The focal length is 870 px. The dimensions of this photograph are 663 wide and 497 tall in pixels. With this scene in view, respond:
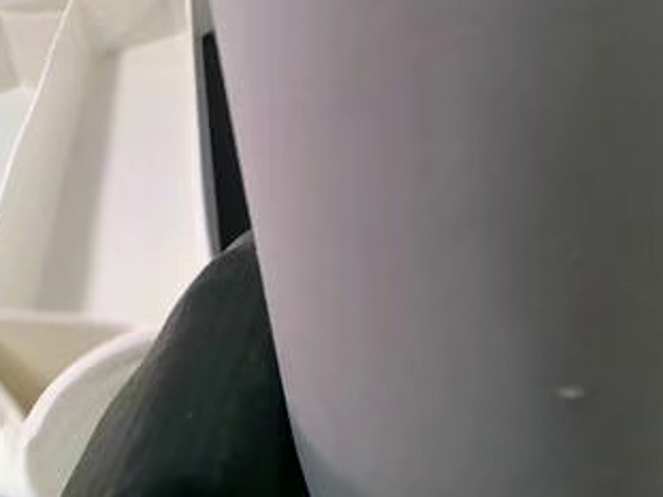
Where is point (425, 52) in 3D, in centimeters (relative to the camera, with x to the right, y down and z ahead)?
(0.6, -1.2, 5.0)

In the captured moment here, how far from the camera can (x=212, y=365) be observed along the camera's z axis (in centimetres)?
6.5

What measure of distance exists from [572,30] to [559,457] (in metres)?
0.026

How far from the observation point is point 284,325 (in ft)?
0.199

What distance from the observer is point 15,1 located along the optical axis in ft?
1.473

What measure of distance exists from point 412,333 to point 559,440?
0.037ft

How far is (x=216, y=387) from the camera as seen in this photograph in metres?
0.064

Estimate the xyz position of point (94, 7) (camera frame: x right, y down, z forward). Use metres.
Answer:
(-0.117, -0.121, 0.433)

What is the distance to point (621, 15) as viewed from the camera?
0.153 ft

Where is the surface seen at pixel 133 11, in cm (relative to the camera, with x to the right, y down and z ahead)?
(-10.0, -12.1, 44.0)

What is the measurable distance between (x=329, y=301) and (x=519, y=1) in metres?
0.022

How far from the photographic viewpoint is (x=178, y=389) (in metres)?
0.064

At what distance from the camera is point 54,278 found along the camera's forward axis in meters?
0.269

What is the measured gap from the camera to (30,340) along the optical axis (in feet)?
0.626

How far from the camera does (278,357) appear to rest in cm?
6.4
